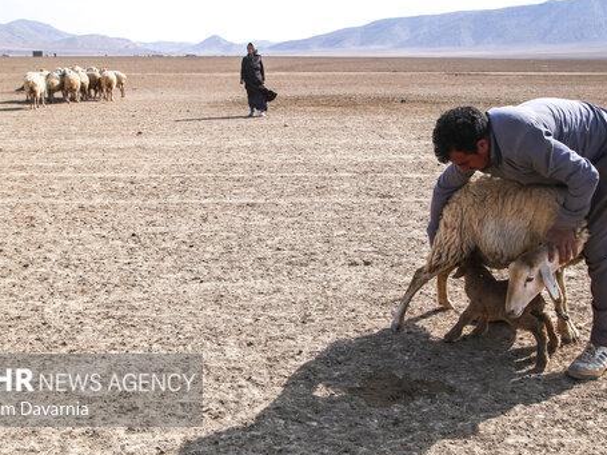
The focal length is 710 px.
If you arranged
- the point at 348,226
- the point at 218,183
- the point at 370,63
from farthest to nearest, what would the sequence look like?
1. the point at 370,63
2. the point at 218,183
3. the point at 348,226

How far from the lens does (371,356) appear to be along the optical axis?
4653mm

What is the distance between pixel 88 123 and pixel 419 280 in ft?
43.4

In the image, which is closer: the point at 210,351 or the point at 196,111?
the point at 210,351

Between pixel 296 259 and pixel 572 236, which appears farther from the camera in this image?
pixel 296 259

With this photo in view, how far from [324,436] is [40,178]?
7.67 metres

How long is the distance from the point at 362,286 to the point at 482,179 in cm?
166

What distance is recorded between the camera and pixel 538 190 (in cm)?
423

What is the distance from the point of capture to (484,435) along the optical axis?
3.74 m

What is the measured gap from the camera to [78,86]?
21817 millimetres

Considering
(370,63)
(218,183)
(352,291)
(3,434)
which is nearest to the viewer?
(3,434)

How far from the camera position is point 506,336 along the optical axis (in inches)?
194

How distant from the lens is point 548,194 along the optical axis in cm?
419

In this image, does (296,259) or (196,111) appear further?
(196,111)

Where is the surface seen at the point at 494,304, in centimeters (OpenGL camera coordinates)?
(122, -50, -452)

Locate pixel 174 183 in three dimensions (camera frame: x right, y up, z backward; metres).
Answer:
(-1.77, 0.60, -9.76)

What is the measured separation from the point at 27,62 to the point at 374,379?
2678 inches

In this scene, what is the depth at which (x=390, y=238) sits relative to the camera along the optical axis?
720 centimetres

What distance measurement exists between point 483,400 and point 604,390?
75 centimetres

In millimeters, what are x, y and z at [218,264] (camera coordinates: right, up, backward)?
(-769, -337, -6422)

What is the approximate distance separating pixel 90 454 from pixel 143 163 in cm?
806

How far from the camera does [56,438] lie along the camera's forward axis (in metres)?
3.77

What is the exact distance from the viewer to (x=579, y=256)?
4328 millimetres
